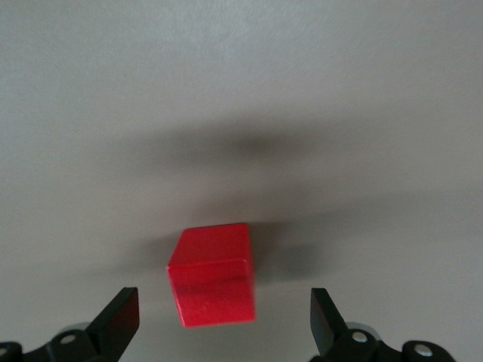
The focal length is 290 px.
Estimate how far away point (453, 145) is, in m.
0.206
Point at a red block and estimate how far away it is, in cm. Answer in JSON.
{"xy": [210, 265], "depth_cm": 18.4}
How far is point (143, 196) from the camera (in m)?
0.220
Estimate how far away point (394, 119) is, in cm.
20.0
